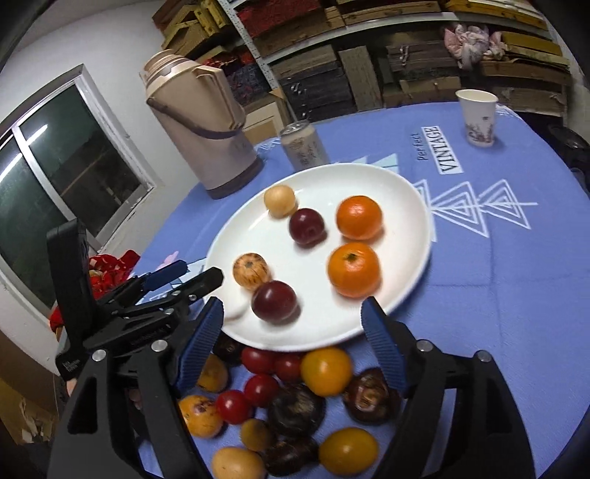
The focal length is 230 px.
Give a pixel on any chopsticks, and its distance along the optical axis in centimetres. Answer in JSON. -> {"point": null, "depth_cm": null}
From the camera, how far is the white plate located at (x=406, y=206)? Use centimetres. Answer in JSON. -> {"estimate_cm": 21.3}
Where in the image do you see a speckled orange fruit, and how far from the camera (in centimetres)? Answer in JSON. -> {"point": [252, 269], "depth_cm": 22.6}
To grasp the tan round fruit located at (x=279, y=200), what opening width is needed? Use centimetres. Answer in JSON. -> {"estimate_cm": 4.3}
